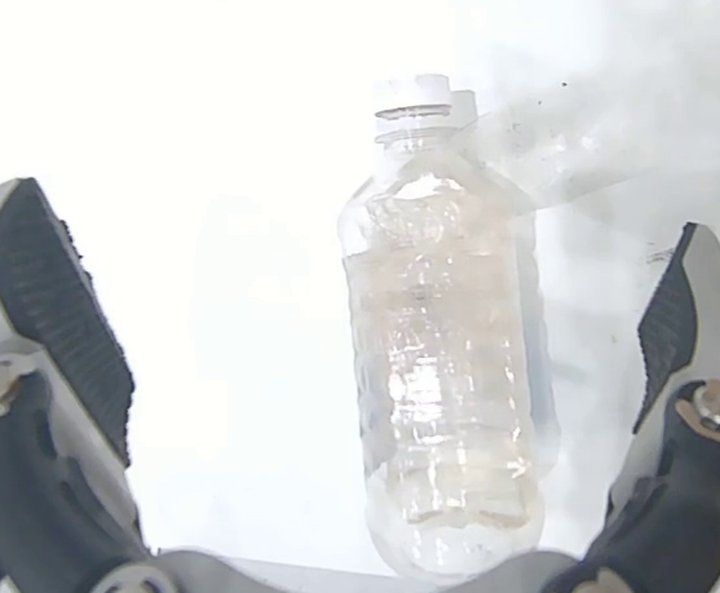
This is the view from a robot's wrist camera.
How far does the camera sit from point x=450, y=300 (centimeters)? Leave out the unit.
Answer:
22.8
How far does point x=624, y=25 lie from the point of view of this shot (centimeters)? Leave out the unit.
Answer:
22.6
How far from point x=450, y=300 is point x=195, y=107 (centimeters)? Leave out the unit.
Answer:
15.2
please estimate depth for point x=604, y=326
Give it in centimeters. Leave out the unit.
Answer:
25.4
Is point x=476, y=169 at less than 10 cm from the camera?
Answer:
No
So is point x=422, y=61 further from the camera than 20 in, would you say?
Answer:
No
